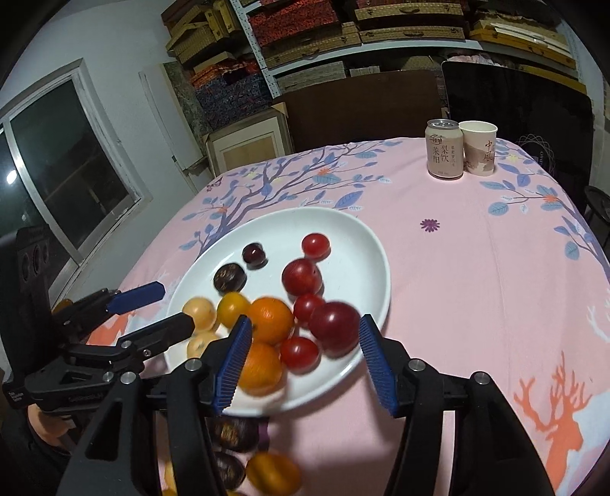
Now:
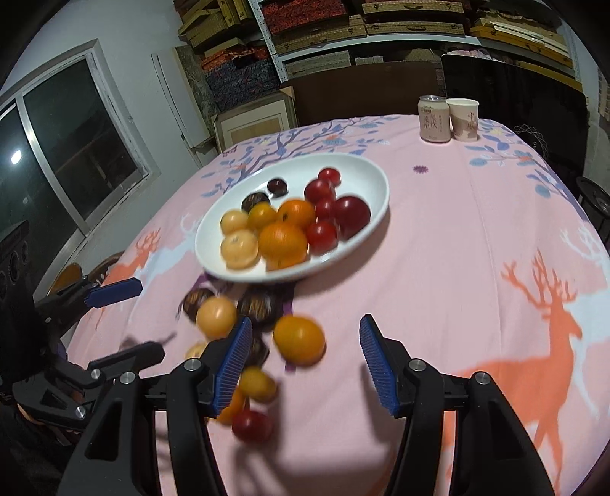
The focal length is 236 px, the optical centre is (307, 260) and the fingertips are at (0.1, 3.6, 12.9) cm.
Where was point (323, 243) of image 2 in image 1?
[301, 364]
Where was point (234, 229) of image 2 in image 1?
[202, 324]
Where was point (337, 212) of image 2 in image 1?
[319, 329]
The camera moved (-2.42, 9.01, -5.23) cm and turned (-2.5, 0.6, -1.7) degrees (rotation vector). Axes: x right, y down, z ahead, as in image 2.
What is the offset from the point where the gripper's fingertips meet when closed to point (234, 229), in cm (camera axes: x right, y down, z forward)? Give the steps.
Same point in image 1: (202, 324)
Lens distortion: too large to triangulate
Depth by eye ≈ 27.6 cm
Right of the camera ≈ -8.8 cm
Down from the camera ≈ -3.7 cm
From the fingertips = (right, down, depth) - fingertips = (-8.8, -3.7, 27.6) - (0.1, 3.6, 12.9) = (-8.9, -7.3, 14.7) cm
Between the fingers? no
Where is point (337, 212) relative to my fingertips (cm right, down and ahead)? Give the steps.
Same point in image 1: (319, 329)
Lens distortion: small
Without the rotation = (319, 329) rotated by (2.5, -0.6, 1.7) degrees = (315, 318)
Shift in y = 318 - 212 = 106 px
Pixels from centre = 318 - 260 = 58 px
Depth = (focal length × move down - pixels from centre × move ahead) / shift = (236 × 9.01 - 58 × (-5.23)) / 106 = (2126.36 - (-303.34)) / 106 = 2429.7 / 106 = 22.9 cm
Right of the camera ≈ 3.1 cm
Down from the camera ≈ -4.7 cm
From the fingertips = (right, down, depth) - fingertips = (3.1, -4.7, 22.9) - (0.1, 3.6, 12.9) = (3.0, -8.3, 10.0) cm
Between the fingers? no
